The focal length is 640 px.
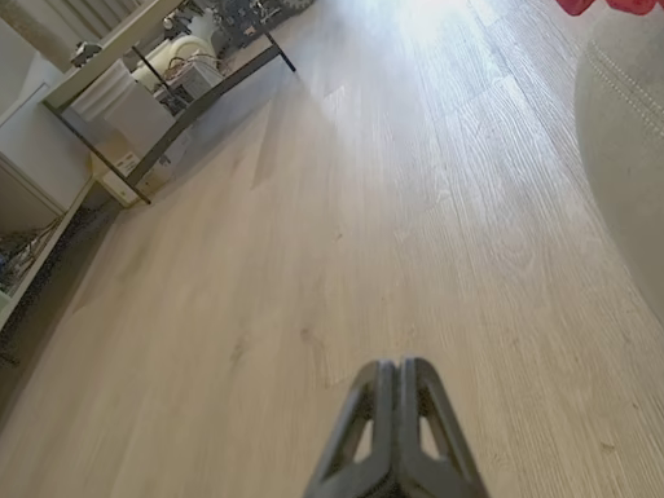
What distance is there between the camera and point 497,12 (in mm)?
1533

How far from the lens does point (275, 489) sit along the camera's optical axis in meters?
0.860

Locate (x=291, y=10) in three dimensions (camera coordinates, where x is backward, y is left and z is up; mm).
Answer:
(-3219, 192, 1163)

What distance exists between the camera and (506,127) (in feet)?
3.718

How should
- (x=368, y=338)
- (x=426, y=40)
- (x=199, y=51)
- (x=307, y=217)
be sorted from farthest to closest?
(x=199, y=51)
(x=426, y=40)
(x=307, y=217)
(x=368, y=338)

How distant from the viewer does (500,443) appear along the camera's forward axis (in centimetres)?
67.0

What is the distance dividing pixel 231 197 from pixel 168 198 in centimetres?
52.6

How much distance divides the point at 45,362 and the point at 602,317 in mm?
1681

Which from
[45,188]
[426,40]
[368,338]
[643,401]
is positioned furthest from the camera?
[45,188]

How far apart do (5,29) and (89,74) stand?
1.302 m

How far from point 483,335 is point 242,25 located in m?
2.984

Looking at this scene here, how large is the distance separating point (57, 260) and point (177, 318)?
144.8cm

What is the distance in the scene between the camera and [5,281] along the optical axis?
2.061 metres

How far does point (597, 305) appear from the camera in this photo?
0.714 meters

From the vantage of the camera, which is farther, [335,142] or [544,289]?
[335,142]

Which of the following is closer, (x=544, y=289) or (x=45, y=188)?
(x=544, y=289)

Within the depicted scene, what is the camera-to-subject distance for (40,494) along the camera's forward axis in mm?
1338

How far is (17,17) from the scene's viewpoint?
9.399ft

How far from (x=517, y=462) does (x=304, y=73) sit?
1.886m

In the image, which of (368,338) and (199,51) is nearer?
(368,338)

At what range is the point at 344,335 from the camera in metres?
1.011

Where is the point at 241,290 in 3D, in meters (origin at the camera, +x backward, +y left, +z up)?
(-1.385, 0.191, -0.090)

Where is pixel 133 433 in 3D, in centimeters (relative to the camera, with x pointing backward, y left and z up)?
(-125.2, 37.6, -35.5)
